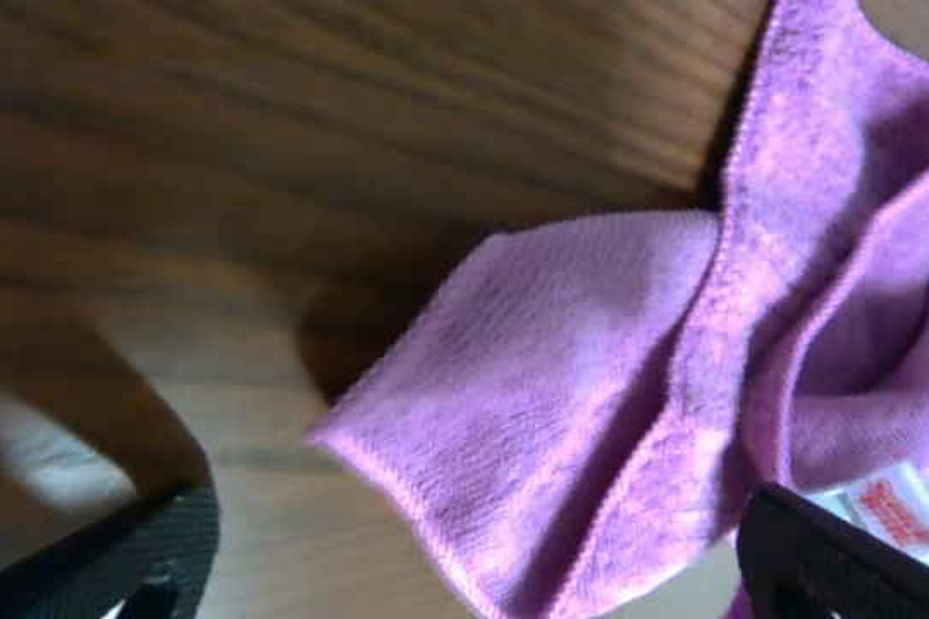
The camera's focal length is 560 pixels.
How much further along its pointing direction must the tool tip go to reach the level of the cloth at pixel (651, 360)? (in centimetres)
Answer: ~4.5 cm
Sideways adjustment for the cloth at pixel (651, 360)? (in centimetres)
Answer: right by 4.4 cm
